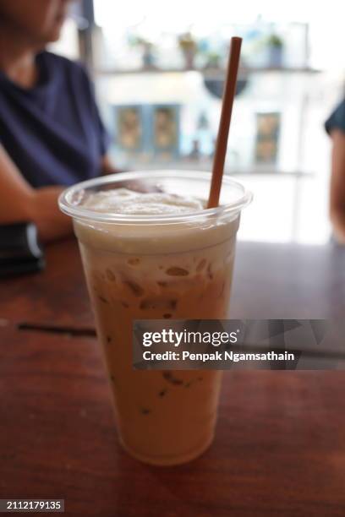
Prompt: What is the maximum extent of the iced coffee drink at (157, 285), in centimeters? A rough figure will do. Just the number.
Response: 15

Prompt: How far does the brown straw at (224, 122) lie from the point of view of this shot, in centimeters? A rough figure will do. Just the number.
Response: 31

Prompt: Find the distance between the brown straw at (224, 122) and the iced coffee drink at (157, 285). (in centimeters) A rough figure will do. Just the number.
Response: 9

